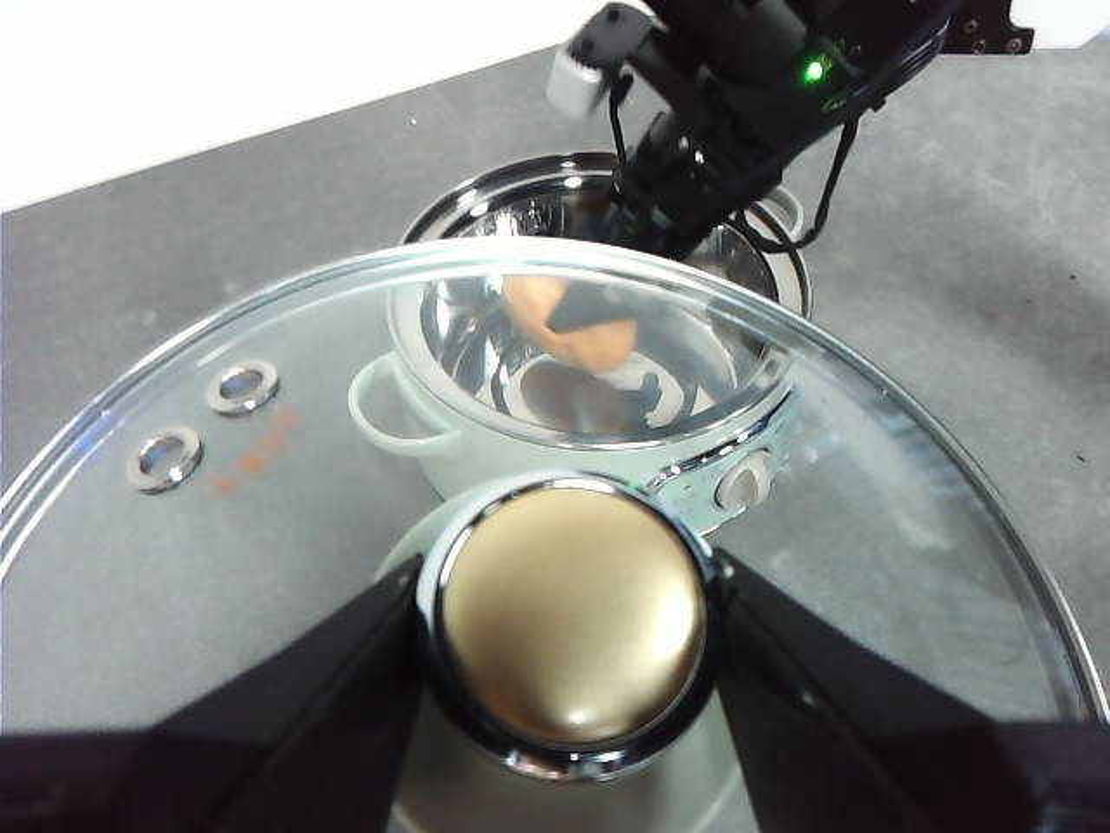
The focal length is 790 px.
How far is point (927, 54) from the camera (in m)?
0.315
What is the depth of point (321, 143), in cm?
77.1
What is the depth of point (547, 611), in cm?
10.7
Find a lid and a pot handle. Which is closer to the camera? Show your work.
Lid: at (144, 590), depth ≈ 48.1 cm
Pot handle: at (384, 368), depth ≈ 42.8 cm
Depths: 42.8 < 48.1
Closer: pot handle
